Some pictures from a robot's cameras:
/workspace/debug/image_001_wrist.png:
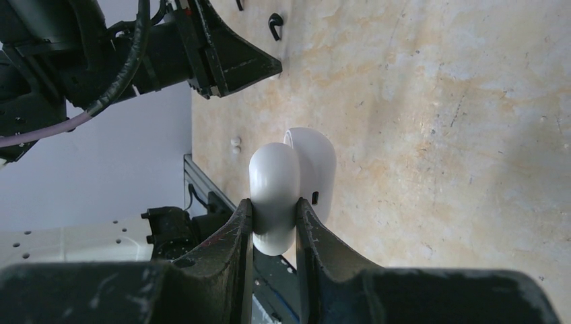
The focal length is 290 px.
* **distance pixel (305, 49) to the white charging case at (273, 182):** 24 cm
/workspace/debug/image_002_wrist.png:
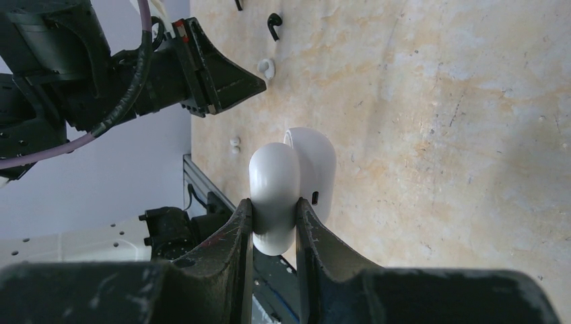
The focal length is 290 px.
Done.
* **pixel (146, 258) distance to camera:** 45 cm
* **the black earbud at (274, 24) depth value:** 35 cm
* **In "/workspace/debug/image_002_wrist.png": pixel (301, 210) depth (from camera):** 12 cm
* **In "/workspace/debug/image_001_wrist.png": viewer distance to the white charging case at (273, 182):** 13 cm
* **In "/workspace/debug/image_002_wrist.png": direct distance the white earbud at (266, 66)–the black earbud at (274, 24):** 6 cm
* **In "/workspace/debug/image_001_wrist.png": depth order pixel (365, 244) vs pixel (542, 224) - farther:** pixel (365, 244)
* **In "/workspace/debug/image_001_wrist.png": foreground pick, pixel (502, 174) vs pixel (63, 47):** pixel (502, 174)
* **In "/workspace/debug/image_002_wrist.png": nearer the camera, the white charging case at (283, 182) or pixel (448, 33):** the white charging case at (283, 182)
